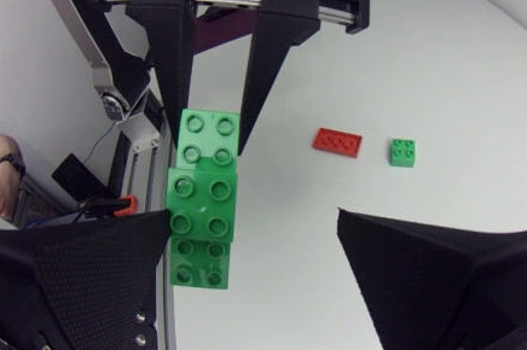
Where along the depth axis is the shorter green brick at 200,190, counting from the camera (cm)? 12.5 cm.
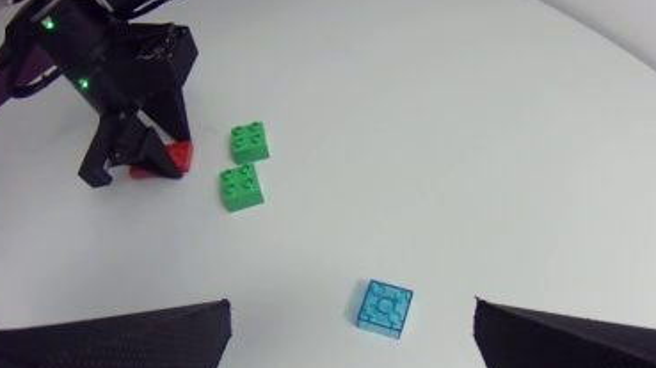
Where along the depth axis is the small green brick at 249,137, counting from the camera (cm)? 35.5 cm.
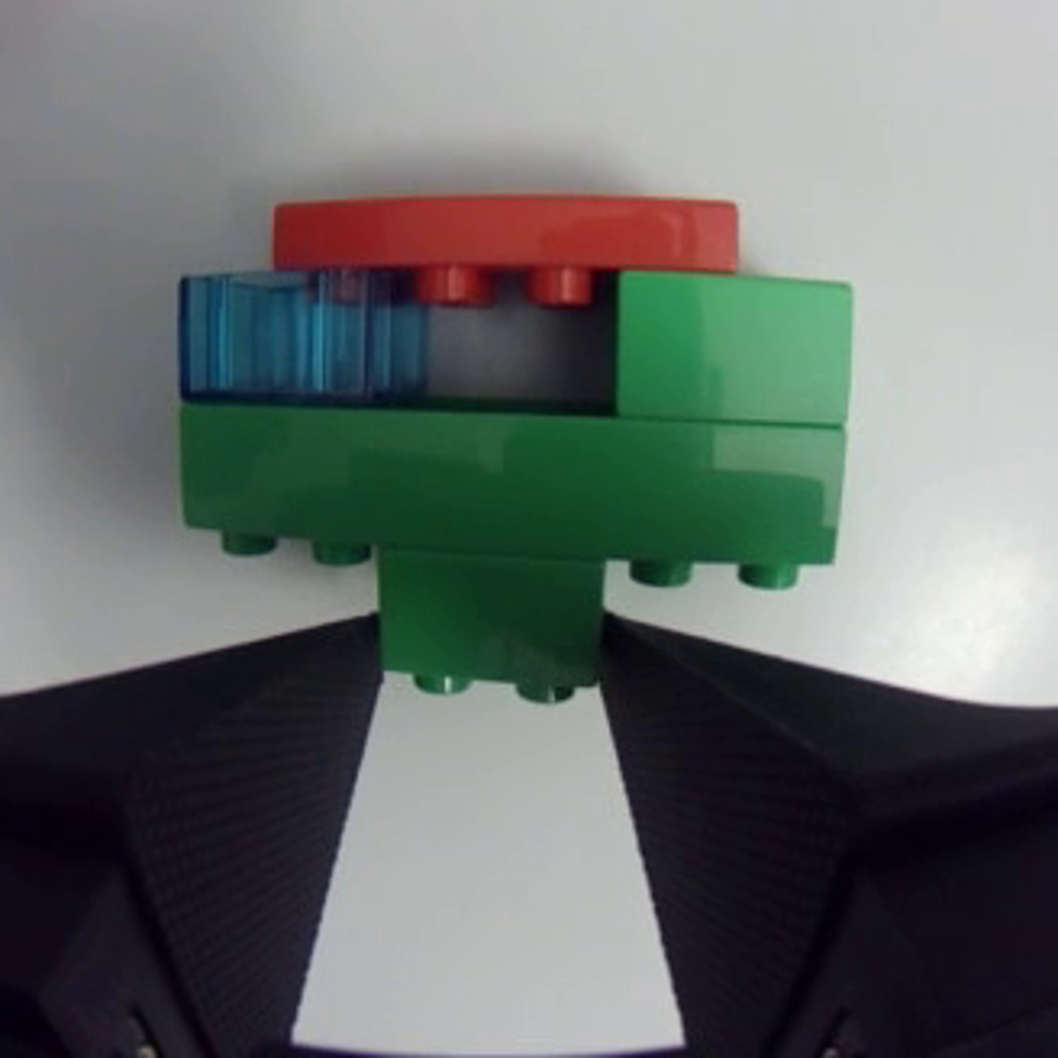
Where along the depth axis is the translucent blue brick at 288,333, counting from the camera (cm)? 9.4 cm.
